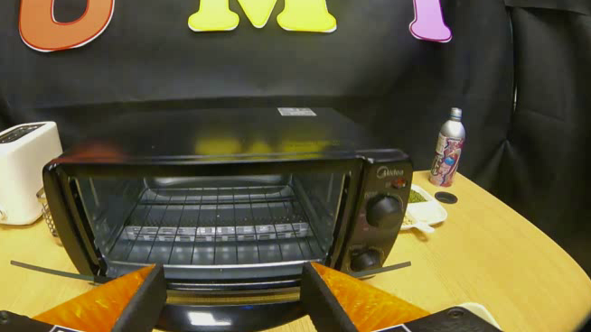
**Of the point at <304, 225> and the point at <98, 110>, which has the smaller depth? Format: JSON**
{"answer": "point at <304, 225>"}

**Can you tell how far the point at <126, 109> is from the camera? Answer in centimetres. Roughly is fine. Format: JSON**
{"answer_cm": 54}

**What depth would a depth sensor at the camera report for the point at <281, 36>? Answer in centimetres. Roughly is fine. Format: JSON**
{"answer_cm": 57}

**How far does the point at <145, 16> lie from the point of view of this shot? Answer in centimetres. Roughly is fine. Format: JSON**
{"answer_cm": 48}

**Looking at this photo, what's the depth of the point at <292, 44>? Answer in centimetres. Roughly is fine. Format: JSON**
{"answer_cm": 58}

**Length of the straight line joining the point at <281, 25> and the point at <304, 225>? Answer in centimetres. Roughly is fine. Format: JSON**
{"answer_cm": 48}

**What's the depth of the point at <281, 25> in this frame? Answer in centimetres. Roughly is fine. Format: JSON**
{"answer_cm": 57}

